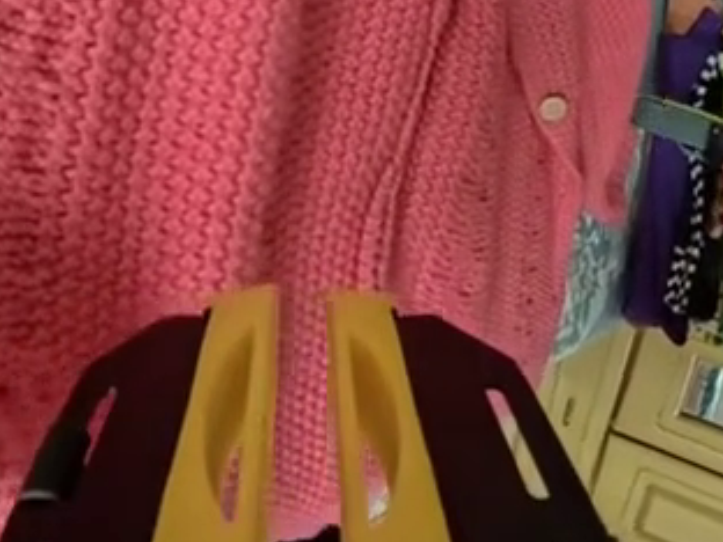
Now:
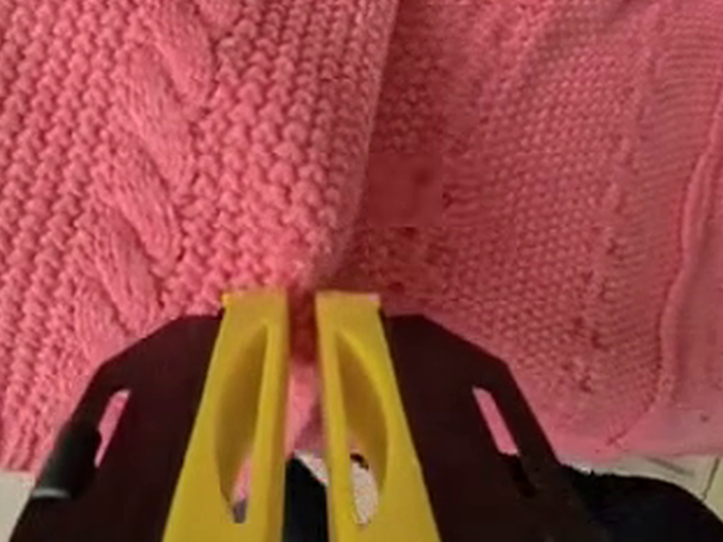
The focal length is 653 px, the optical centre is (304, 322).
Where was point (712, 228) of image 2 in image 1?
[388, 260]
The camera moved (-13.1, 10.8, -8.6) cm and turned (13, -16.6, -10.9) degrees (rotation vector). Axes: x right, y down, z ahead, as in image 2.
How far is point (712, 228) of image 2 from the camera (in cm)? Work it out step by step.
Same point in image 1: (388, 260)
Lens distortion: too large to triangulate
Estimated depth ≈ 34.9 cm
